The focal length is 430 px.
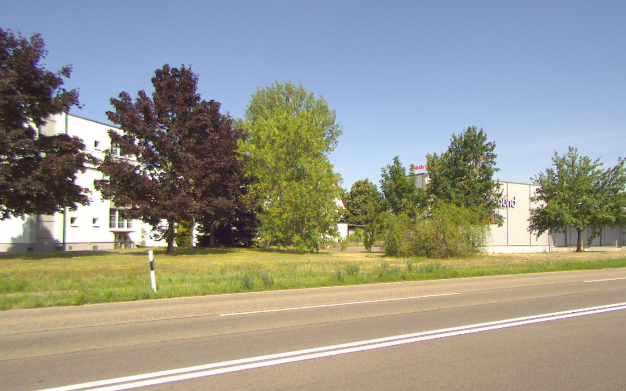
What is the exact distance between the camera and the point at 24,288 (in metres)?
11.6

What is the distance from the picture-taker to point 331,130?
48.9 meters

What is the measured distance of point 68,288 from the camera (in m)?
10.3

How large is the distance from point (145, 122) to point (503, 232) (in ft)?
165

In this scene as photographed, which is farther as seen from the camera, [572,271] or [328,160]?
[328,160]

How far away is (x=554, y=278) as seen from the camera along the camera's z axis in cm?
1327

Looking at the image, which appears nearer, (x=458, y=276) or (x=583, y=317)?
(x=583, y=317)

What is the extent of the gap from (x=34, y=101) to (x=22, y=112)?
1618mm

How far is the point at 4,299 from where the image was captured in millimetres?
9124

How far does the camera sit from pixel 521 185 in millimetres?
60578

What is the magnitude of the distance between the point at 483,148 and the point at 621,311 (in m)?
24.7

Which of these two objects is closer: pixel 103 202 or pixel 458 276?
pixel 458 276

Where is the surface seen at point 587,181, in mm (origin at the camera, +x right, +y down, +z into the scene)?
(21700, -1009, 34134)

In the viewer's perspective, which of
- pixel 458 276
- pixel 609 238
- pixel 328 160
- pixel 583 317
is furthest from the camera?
pixel 609 238

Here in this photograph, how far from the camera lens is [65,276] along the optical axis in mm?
13381

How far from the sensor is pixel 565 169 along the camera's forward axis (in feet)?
118

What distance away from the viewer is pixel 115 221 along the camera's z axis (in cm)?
3494

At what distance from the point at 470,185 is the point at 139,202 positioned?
67.6 ft

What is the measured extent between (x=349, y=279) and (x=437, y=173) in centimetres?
1846

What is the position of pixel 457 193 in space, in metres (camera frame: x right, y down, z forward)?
(9.59, -0.14, 28.73)

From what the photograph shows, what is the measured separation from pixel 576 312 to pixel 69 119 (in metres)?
33.4

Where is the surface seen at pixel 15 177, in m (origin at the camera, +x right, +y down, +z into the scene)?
(-12.65, -0.71, 18.64)

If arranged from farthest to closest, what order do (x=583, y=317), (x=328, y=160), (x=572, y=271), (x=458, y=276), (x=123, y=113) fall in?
1. (x=328, y=160)
2. (x=123, y=113)
3. (x=572, y=271)
4. (x=458, y=276)
5. (x=583, y=317)
